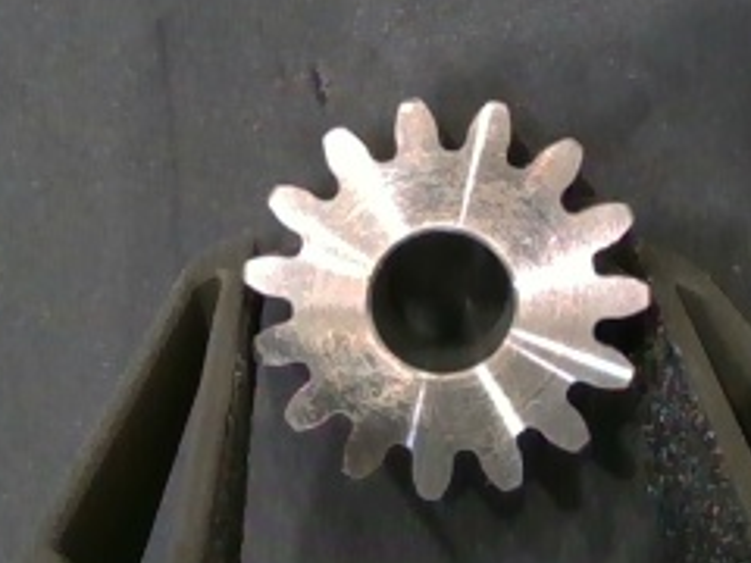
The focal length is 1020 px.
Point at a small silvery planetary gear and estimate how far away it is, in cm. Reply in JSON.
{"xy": [449, 292], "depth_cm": 12.0}
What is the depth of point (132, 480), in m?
0.090
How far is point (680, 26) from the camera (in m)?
0.121
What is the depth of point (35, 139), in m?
0.133
